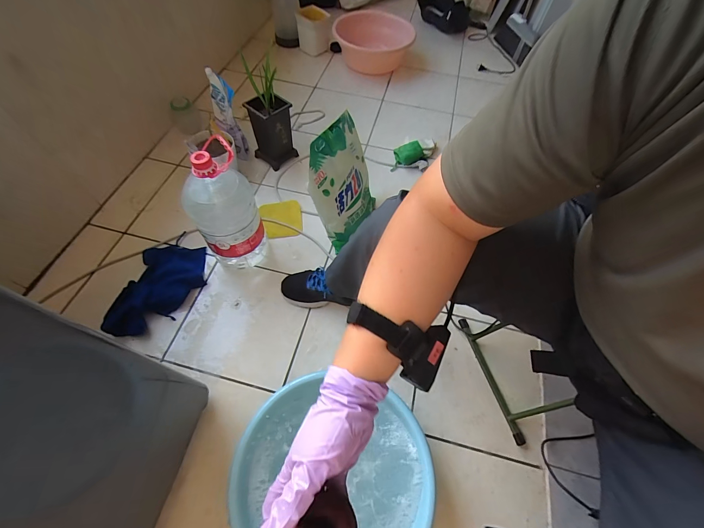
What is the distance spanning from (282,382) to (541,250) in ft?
1.99

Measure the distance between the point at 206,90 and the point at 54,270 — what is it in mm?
727

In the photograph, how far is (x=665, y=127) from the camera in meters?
0.17

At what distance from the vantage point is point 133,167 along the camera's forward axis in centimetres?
103.4

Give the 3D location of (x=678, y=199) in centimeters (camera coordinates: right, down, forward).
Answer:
(19.2, -3.8, 18.2)

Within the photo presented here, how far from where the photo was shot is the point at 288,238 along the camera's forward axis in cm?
93.8

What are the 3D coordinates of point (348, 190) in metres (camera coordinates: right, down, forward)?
(-0.010, -0.203, 0.862)

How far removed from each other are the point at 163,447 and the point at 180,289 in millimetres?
355

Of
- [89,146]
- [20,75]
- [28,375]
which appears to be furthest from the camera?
[89,146]

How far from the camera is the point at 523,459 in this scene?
672 mm

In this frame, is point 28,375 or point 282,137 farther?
point 282,137

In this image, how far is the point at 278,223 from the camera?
96.2 cm

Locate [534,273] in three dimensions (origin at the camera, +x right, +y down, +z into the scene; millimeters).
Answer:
(239, 12, 407)

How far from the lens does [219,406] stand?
698 millimetres

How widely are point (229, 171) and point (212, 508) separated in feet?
2.23

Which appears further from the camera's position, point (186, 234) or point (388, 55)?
point (388, 55)

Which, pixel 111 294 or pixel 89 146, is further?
pixel 89 146

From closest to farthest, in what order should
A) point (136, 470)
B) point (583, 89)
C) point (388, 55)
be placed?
point (583, 89), point (136, 470), point (388, 55)

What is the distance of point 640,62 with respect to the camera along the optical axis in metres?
0.16

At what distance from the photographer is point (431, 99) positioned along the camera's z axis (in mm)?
1433

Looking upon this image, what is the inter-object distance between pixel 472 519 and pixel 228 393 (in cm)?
57.4

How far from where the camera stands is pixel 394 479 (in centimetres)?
58.3

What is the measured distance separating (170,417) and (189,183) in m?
0.47
